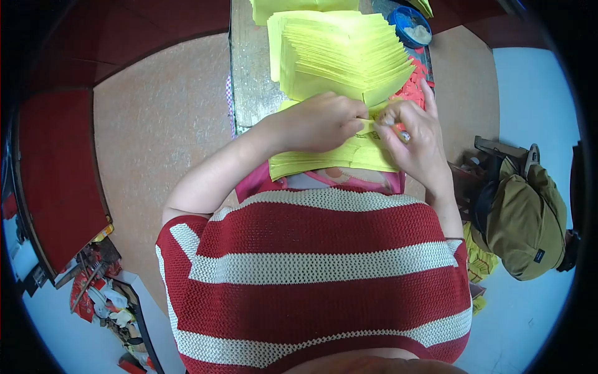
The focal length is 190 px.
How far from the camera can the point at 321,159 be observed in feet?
0.833

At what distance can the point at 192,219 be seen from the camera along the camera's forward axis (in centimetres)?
23.5

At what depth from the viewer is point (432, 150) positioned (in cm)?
17.4

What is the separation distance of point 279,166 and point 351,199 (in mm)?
104

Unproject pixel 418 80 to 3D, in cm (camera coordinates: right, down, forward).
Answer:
(30.3, -26.3, 33.4)

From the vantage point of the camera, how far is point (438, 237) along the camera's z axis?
171mm

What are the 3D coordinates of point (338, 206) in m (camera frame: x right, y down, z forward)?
(0.050, 0.020, 0.208)

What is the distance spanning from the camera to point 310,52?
0.198 meters

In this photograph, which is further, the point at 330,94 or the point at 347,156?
the point at 347,156

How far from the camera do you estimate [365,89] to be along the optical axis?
212mm

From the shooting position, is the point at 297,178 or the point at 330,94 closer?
the point at 330,94

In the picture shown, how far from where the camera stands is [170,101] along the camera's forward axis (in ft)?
2.404

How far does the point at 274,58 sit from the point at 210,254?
1.101ft

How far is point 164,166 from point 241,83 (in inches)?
31.66

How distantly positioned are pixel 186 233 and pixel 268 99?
266 millimetres

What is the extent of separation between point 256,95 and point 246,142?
0.176 m

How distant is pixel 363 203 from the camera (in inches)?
8.32

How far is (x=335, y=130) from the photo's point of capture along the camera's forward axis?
199 mm

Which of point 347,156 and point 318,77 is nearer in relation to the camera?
point 318,77

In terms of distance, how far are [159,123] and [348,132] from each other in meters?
0.965

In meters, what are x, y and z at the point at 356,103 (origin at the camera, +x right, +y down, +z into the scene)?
(0.073, -0.100, 0.198)
